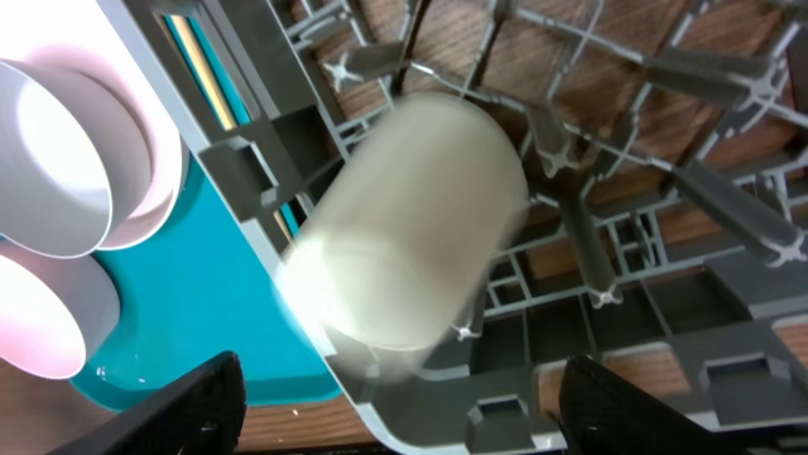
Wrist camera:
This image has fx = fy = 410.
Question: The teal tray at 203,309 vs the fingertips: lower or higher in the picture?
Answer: higher

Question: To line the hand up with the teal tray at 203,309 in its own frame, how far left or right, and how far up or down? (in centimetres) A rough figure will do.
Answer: left 16cm / down 12cm

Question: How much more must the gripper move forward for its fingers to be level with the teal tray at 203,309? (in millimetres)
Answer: 191mm

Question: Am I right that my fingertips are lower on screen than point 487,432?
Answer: no

